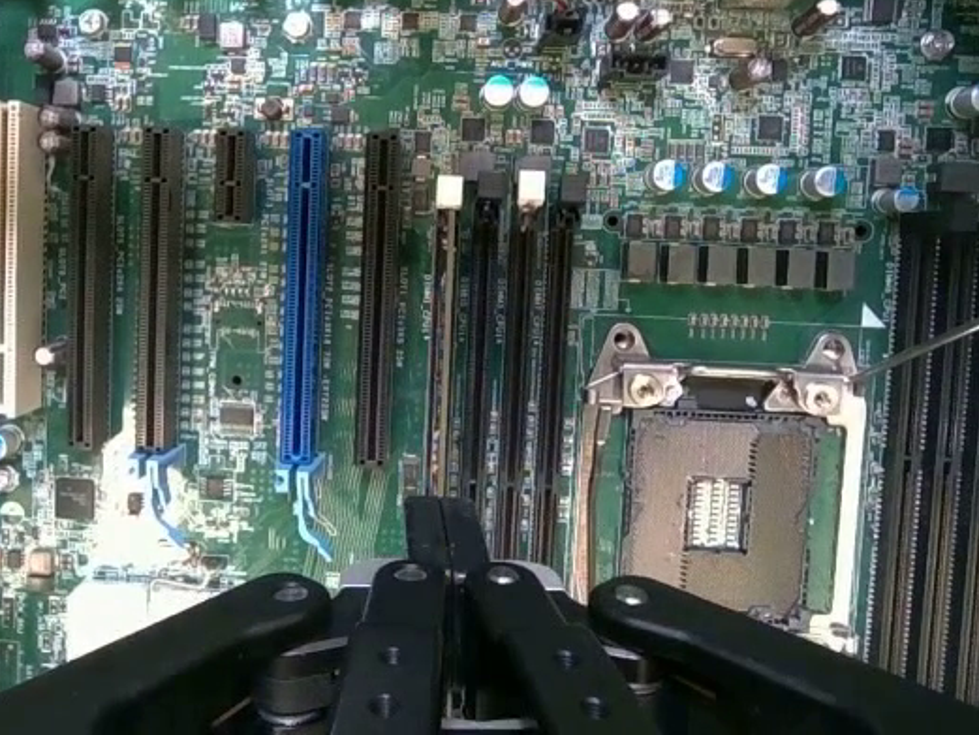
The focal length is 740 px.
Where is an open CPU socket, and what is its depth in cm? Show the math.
Position in the image: (726, 482)
Edges: (588, 475), (860, 493)
Size in pixels = √((860 - 588)² + (493 - 475)²) = 273 px
Physical size ≈ 7.4 cm
Depth = focal length × physical size / size in pixels = 740 × 7.4 / 273 = 20.1 cm
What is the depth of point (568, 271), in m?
0.200
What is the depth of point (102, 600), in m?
0.210
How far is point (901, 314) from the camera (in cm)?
19.7
